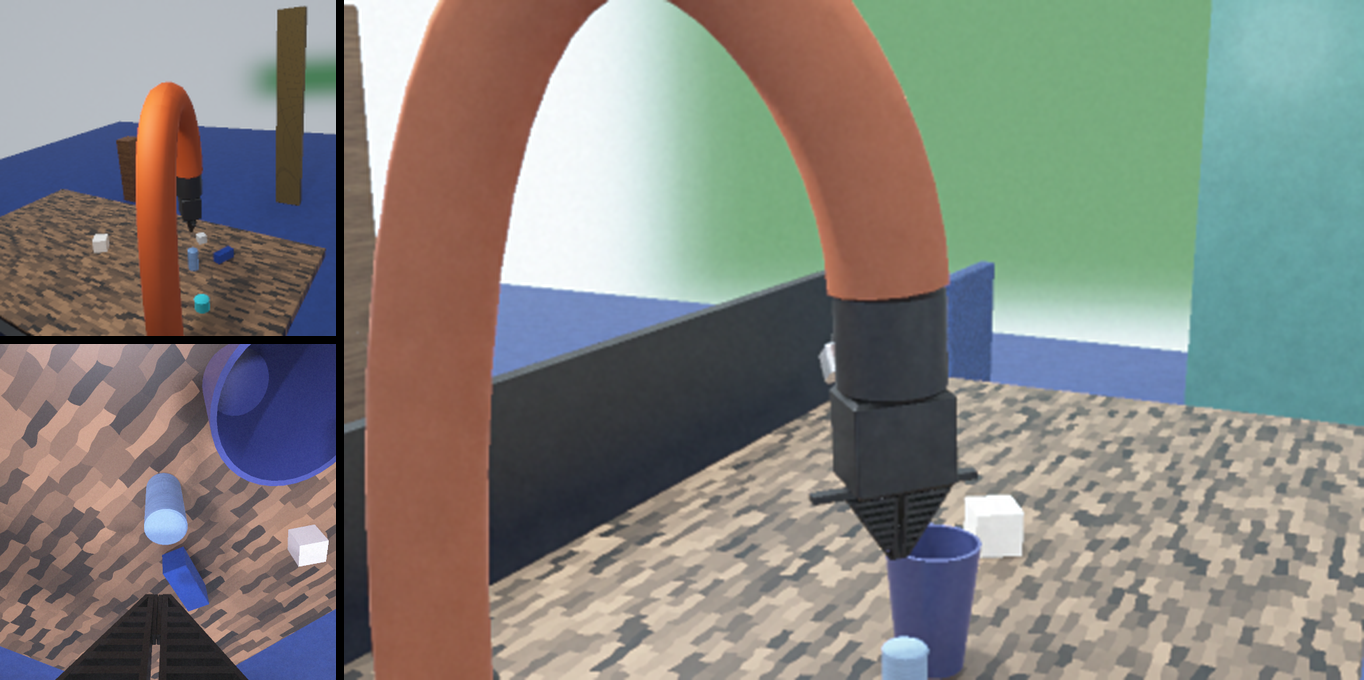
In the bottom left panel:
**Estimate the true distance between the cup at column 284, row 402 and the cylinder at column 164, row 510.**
10.7 centimeters

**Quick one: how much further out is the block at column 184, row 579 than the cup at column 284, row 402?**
8.6 centimeters

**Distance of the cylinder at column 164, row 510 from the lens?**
18.7 centimeters

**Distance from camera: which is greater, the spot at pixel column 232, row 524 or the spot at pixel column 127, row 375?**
the spot at pixel column 232, row 524

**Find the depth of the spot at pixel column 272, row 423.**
18.4 centimeters

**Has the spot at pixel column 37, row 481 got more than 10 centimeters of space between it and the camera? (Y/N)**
Y

